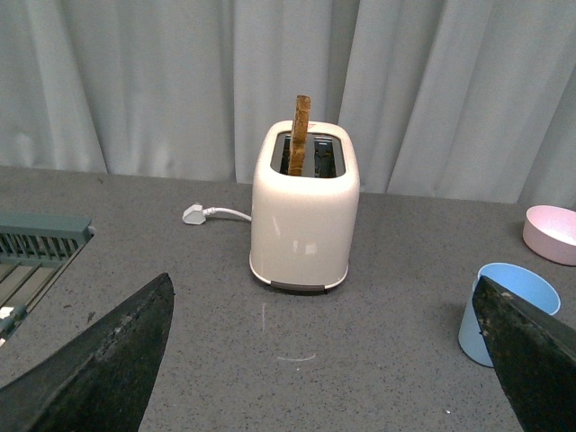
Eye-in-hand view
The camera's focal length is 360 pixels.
For alignment with the blue cups at (505, 310), would you move the gripper left or right?
Answer:
right
